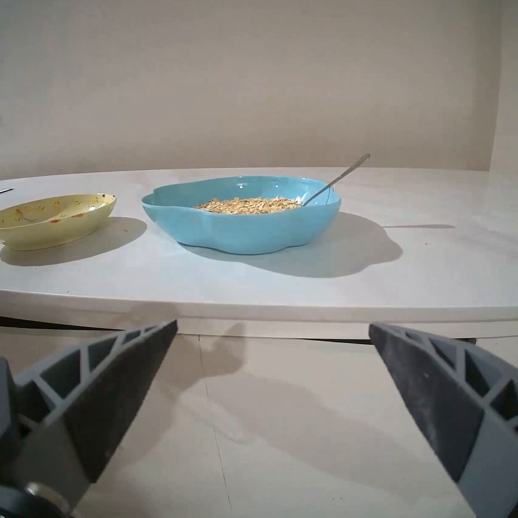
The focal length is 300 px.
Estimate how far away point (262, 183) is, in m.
0.460
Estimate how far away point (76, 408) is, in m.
0.058
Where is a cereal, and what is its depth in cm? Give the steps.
Location: (258, 204)
Edge pixels: (195, 205), (300, 205)
Apparent size = 300 - 195 = 105 px
Physical size ≈ 15.0 cm
Depth = focal length · physical size / apparent size = 300 · 15.0 / 105 = 42.9 cm
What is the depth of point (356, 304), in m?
0.209
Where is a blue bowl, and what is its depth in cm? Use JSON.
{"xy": [234, 233], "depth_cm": 26.7}
